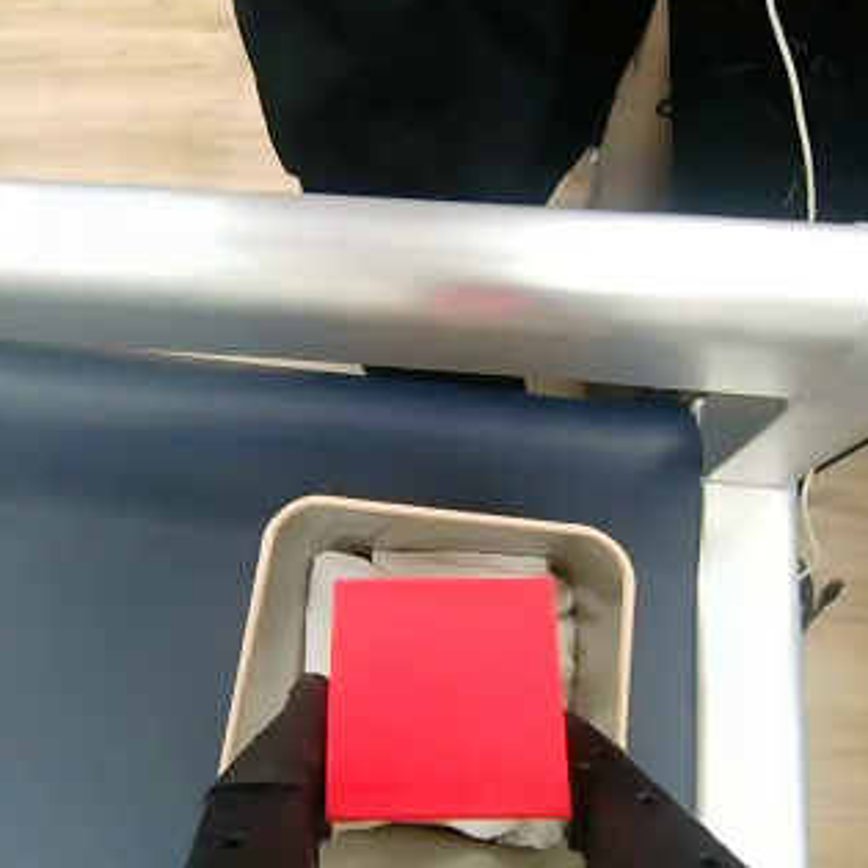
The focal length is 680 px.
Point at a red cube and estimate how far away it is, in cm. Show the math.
Location: (442, 693)
Edge pixels: (447, 580), (447, 819)
Span in pixels = 819 - 580 = 239 px
True span ≈ 3.8 cm
Distance = focal length * true span / span in pixels = 680 * 3.8 / 239 = 10.8 cm
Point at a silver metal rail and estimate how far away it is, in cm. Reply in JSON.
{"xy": [271, 279], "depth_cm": 13.9}
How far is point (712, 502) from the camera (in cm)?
21.8
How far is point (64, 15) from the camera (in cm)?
121.1
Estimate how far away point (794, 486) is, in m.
0.219
